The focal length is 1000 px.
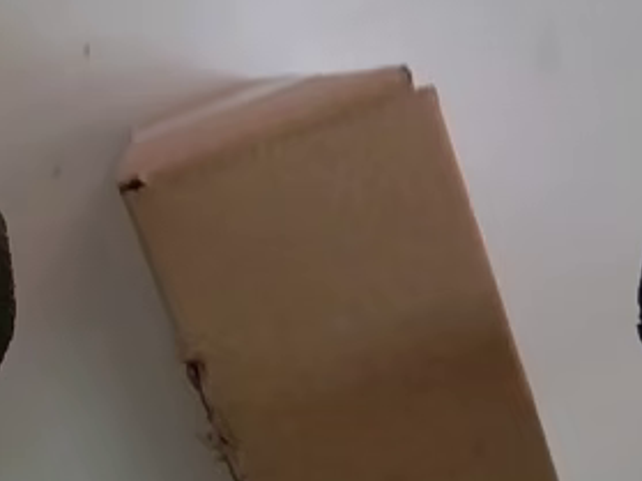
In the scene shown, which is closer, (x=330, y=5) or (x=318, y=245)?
(x=318, y=245)

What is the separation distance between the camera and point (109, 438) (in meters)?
0.427

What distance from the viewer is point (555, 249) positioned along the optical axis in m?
0.440

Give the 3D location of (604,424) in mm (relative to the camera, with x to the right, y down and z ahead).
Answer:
(128, 83, 465)

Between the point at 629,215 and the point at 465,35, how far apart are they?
0.356ft

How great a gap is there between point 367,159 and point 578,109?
0.952ft

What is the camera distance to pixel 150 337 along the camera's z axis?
42.0cm

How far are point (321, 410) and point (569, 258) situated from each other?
11.75 inches

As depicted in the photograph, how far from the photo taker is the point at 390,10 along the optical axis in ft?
1.325

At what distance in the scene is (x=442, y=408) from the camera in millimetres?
167

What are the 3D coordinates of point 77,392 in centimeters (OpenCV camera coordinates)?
(-10.3, 6.4, 42.0)

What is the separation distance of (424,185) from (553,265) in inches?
11.59

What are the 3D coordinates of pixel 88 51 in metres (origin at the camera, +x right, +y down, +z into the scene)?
(-0.092, -0.075, 0.389)

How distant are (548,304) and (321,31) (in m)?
0.157

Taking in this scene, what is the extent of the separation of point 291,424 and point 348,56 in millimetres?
263

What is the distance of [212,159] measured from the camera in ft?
0.509

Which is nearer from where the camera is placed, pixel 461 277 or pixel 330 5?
pixel 461 277

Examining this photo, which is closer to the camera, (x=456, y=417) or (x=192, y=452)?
(x=456, y=417)

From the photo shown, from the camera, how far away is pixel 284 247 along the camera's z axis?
0.522ft

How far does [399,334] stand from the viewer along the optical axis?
16.4 centimetres

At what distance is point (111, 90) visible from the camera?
393mm
